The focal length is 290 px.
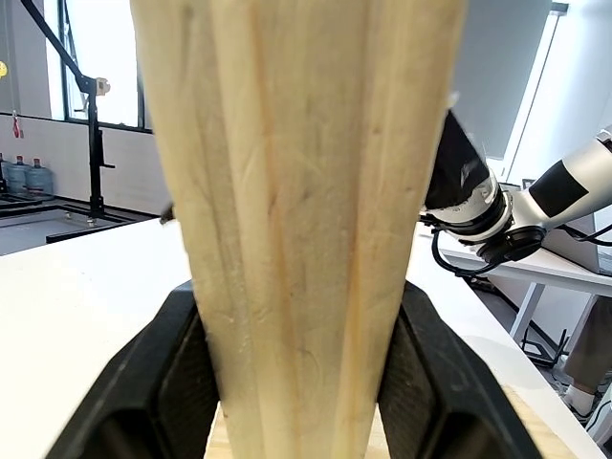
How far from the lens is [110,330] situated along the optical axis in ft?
0.935

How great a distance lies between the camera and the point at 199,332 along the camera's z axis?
0.064 metres

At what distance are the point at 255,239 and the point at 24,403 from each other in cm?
26.0

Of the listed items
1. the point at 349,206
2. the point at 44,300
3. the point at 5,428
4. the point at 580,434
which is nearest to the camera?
the point at 349,206

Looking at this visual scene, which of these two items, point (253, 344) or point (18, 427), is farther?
point (18, 427)

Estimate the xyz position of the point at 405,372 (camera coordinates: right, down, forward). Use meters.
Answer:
(0.021, 0.026, 0.061)

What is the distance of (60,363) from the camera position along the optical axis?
0.237 meters

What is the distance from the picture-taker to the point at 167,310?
65 mm

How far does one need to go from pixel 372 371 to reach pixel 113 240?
1.826 ft

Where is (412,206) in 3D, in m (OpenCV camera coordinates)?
(0.019, -0.008, 0.053)

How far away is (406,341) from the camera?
61 mm

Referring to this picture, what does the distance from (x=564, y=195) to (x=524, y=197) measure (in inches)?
1.40

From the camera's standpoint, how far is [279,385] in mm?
69

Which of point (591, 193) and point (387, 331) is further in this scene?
point (591, 193)

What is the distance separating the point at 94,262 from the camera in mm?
413

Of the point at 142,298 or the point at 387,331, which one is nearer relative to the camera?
the point at 387,331

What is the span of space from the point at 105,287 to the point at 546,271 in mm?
1038

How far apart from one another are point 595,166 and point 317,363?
0.380 metres

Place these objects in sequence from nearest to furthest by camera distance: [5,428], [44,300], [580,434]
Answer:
[5,428] → [580,434] → [44,300]

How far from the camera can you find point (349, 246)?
0.054 meters

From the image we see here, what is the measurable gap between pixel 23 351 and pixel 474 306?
0.538 metres

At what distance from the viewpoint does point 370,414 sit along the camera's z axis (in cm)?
7.6

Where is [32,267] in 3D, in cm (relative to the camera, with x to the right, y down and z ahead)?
(-35.4, 2.1, 37.4)
